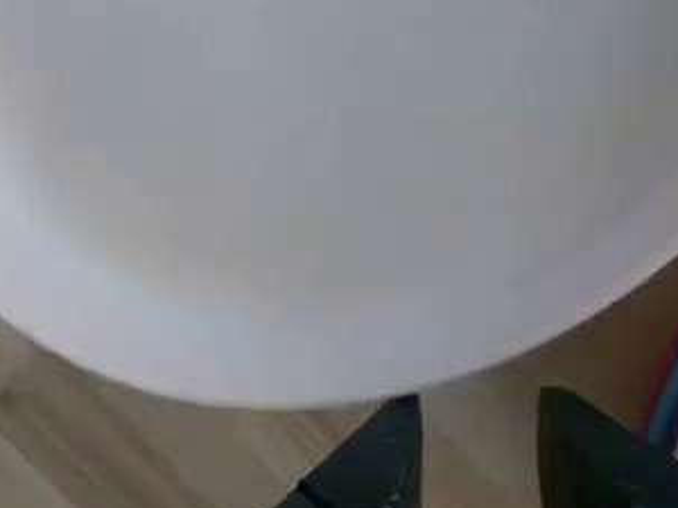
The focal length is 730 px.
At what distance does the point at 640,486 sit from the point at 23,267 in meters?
0.113

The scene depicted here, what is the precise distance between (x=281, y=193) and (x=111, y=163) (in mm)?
33

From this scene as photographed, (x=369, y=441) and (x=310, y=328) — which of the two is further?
(x=310, y=328)

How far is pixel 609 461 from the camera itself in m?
0.077

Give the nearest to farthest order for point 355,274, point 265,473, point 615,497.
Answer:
point 615,497 → point 355,274 → point 265,473

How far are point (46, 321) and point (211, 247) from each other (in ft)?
0.104

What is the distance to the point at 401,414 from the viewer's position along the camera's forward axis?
0.317 ft

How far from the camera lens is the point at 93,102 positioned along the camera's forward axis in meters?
0.145

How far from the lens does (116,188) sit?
0.143 meters

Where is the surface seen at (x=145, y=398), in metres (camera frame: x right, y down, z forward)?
(-0.088, 0.067, 0.343)

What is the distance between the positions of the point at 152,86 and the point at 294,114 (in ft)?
0.092

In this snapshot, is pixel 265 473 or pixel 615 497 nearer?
pixel 615 497

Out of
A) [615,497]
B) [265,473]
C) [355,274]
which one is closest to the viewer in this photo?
[615,497]

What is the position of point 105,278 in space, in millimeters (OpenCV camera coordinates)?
(-43, 5, 141)

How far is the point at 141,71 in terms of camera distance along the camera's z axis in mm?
144

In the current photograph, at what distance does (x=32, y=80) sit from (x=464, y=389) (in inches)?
8.64

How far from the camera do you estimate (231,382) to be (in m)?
0.135

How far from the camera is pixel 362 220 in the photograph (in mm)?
134

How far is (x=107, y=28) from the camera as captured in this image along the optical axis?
0.477 ft

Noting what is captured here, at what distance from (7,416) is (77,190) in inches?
10.13

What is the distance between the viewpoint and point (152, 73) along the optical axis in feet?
0.470

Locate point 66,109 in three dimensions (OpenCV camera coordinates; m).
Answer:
(-0.051, -0.027, 0.146)
